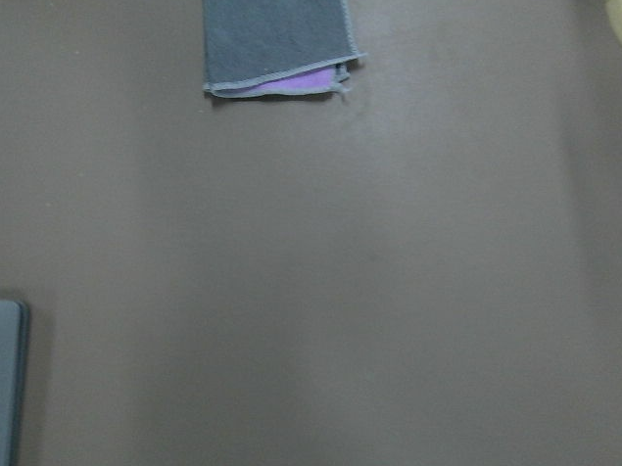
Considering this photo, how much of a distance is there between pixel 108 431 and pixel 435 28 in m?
0.426

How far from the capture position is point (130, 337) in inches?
14.17

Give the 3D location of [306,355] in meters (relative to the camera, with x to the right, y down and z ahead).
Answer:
(-0.004, 0.096, 0.353)

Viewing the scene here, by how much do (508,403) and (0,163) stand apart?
1.505 ft

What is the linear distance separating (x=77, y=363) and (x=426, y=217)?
30.1cm

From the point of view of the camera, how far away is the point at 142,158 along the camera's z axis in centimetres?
38.4

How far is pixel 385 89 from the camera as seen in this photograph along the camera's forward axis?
0.386m

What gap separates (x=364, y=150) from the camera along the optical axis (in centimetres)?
37.8

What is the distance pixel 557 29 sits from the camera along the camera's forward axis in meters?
0.389

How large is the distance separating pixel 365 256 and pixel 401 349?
77 mm

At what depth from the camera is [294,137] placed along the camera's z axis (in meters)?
0.382

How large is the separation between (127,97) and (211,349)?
0.748 feet

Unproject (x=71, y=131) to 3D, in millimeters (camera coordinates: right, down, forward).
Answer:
(-207, -87, 390)

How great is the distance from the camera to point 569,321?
34.9cm

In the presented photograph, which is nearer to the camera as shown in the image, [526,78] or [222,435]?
[222,435]

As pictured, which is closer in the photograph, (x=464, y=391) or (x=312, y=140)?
(x=464, y=391)

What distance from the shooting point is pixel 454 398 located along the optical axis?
1.127 ft

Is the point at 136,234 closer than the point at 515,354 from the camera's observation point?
No

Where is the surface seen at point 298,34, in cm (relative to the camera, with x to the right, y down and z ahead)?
(-1.1, -17.1, 38.9)

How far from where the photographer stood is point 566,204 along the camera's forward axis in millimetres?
364

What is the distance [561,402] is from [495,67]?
0.276 meters
